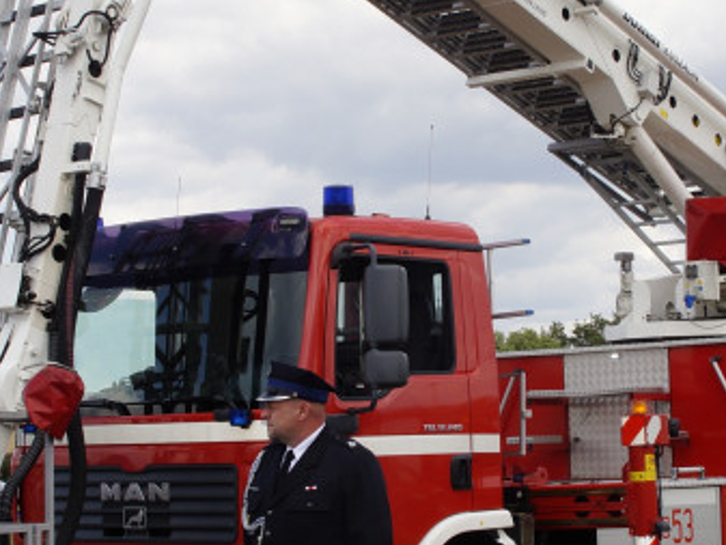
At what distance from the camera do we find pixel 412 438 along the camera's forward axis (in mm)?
8619

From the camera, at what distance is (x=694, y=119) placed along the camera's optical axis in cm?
1381

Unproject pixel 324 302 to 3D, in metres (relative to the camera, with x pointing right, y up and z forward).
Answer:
(-0.19, -0.15, 8.42)

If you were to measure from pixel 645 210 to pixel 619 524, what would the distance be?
15.3ft

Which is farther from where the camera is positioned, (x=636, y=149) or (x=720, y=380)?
(x=636, y=149)

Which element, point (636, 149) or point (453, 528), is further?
point (636, 149)

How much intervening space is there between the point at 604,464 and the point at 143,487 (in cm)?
338

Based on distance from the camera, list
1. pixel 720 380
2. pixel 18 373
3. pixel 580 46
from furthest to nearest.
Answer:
pixel 580 46, pixel 720 380, pixel 18 373

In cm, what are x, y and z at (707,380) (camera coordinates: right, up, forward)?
(217, -68, 1084)

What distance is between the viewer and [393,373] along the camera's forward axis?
8.10 metres

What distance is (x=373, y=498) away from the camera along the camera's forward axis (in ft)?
20.4

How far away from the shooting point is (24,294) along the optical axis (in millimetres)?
8529

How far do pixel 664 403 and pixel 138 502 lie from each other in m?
3.75

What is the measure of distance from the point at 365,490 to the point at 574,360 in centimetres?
499

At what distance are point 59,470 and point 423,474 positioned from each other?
179 cm

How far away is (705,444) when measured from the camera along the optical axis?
10.8m

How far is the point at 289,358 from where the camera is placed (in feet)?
27.1

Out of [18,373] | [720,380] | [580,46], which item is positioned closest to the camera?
[18,373]

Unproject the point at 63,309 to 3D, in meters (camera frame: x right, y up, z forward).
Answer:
(-1.45, -0.18, 8.52)

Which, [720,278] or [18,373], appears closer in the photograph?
[18,373]

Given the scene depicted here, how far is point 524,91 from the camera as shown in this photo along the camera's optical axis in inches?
525

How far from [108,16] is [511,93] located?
491cm

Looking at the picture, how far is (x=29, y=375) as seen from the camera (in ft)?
27.2
